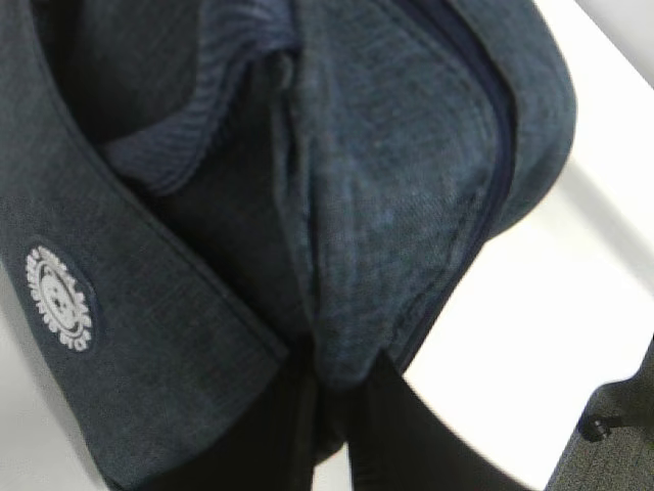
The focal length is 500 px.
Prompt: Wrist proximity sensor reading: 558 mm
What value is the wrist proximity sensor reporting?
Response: The wrist proximity sensor reads 558 mm.

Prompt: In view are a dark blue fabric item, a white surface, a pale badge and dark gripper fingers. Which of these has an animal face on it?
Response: Badge

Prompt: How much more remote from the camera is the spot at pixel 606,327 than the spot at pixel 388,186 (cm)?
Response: About 29 centimetres.

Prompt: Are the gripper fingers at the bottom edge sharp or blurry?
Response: Blurry and out of focus

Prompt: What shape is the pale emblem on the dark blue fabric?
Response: Round

